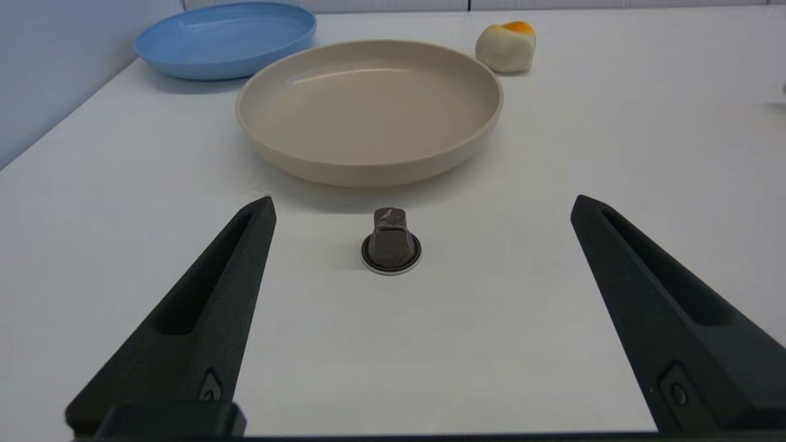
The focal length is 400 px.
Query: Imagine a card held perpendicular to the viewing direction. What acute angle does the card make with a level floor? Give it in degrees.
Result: 46
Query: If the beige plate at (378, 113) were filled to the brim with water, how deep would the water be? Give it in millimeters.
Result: 28
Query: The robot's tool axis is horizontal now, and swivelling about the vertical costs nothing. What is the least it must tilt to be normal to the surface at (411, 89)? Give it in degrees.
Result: 84
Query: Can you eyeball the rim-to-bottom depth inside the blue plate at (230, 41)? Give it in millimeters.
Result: 24
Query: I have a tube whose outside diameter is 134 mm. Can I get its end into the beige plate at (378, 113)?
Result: Yes
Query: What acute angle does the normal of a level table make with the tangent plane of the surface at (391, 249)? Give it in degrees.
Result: 5
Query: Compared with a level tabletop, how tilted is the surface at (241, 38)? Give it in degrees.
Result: 6
